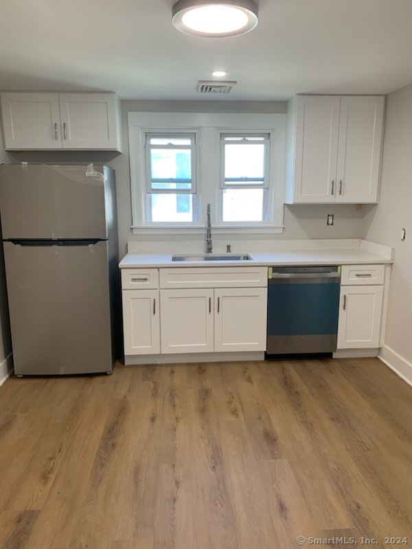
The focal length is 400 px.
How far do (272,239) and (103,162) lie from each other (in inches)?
70.4

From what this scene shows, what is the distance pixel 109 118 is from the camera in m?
3.30

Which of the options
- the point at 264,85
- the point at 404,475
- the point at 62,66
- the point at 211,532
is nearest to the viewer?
the point at 211,532

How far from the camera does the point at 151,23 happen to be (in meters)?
2.00

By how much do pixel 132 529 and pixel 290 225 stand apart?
116 inches

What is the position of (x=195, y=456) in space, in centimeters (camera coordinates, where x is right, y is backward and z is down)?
(-6, -231, 106)

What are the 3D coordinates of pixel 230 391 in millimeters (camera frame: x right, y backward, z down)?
(188, -3055, 904)

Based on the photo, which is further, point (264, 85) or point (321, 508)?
point (264, 85)

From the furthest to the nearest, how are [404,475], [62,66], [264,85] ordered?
[264,85] > [62,66] > [404,475]

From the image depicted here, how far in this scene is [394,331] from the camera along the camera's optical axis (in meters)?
3.45

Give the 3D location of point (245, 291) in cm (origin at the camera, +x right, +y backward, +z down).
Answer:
(34, -343, 15)

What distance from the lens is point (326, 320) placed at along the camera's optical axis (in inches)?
138

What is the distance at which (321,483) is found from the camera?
2084 millimetres

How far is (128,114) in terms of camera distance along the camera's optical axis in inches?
143

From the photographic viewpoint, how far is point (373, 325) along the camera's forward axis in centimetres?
356

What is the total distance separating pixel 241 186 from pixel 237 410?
2.14 meters

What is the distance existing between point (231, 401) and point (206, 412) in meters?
0.23

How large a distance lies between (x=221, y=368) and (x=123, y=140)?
7.44ft

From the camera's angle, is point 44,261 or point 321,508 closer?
point 321,508

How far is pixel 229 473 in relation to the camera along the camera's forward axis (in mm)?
2168

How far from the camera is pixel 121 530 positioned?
1.80m

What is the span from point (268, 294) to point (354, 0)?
7.15 ft

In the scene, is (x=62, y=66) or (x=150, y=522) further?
(x=62, y=66)
